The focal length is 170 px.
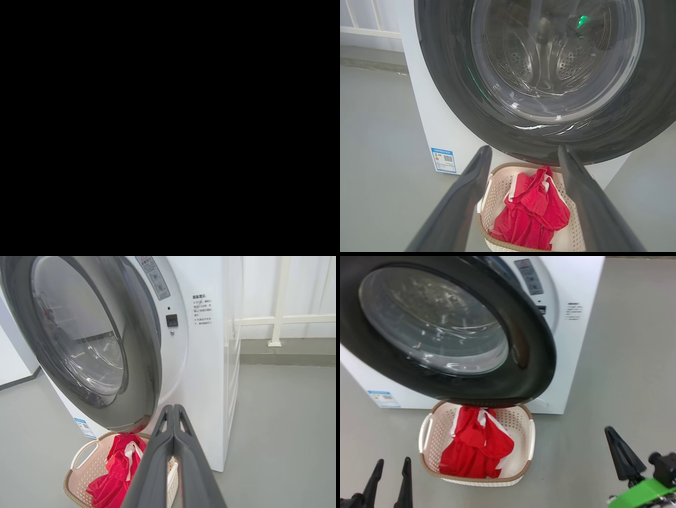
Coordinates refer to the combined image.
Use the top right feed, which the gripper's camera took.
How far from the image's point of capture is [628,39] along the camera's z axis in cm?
31.7

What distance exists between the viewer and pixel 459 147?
0.517m

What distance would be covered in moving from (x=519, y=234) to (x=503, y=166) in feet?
0.600

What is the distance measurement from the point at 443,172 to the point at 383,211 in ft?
0.626

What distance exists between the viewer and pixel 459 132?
19.11 inches

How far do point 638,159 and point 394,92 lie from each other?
1304 mm

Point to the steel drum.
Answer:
[546, 59]

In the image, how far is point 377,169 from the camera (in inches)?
23.12

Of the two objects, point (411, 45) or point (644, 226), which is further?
point (644, 226)

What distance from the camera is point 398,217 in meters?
0.484

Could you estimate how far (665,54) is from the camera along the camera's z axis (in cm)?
28.5

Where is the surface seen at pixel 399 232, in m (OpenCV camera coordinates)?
(-0.288, 0.283, 0.456)

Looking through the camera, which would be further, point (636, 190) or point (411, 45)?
point (636, 190)

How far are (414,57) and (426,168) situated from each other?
0.385m

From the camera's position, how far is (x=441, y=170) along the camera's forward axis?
593mm

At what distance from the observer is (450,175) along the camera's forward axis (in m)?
0.605

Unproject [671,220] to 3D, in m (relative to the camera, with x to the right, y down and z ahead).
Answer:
(0.616, 0.359, 0.549)

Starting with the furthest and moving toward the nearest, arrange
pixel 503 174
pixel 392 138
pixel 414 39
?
pixel 392 138 > pixel 503 174 > pixel 414 39
